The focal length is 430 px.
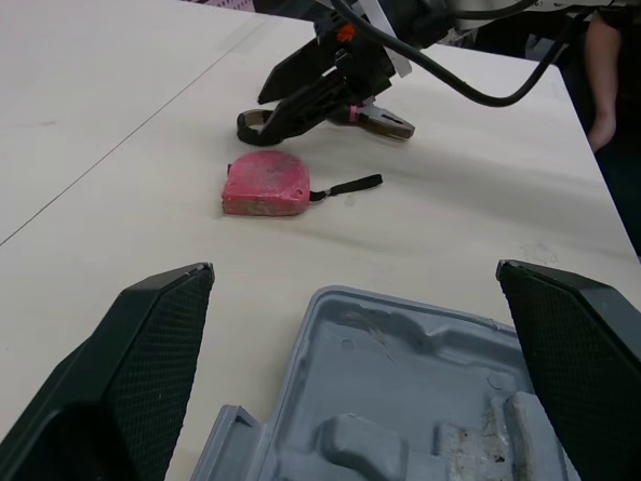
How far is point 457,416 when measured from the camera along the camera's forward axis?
196mm

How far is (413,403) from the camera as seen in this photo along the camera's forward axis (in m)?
0.20

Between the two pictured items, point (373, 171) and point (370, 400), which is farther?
point (373, 171)

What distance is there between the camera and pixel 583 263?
287 mm

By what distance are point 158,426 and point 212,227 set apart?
22.8 centimetres

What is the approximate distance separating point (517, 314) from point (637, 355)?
0.04 m

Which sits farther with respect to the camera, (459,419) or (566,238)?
(566,238)

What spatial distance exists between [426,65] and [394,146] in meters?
0.13

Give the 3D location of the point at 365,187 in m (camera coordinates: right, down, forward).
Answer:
(0.034, -0.040, 0.323)

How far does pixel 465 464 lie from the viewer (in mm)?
176

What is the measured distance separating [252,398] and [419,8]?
0.25 m

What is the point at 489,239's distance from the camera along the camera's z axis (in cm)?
29.7

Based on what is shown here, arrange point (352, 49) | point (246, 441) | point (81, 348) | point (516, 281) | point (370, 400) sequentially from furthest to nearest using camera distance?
point (352, 49), point (370, 400), point (246, 441), point (516, 281), point (81, 348)

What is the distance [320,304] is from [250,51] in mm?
391

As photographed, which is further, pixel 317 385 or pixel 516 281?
pixel 317 385

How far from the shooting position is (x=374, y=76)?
0.28 meters

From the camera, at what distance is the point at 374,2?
0.24m

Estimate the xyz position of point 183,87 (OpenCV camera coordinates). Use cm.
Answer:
(-13.8, -15.3, 42.2)

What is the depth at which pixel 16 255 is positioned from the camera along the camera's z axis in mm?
259

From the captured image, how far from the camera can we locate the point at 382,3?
25.9 cm

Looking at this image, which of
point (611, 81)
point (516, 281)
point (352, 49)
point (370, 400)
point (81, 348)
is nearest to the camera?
point (81, 348)

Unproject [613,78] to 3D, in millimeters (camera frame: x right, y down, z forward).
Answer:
(624, -346, 885)
